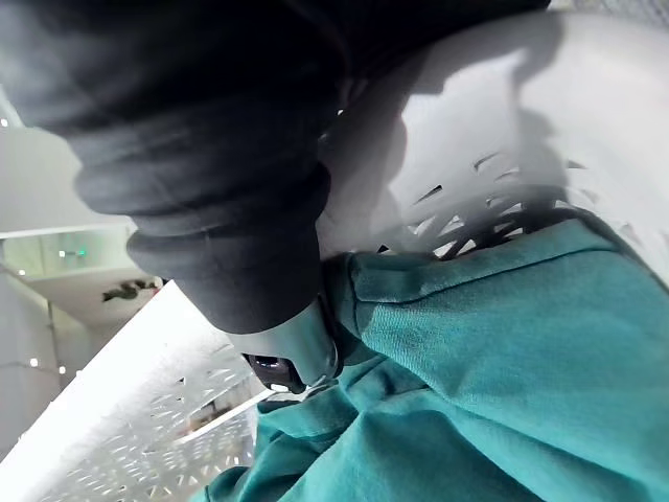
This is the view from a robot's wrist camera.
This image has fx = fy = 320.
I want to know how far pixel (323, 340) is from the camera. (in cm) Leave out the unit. 8.1
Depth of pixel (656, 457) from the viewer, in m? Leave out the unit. 0.064
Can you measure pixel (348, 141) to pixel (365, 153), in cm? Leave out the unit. 0.4
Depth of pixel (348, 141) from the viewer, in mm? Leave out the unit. 62
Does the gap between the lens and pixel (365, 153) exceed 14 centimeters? No
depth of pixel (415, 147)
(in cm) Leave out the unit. 6.4
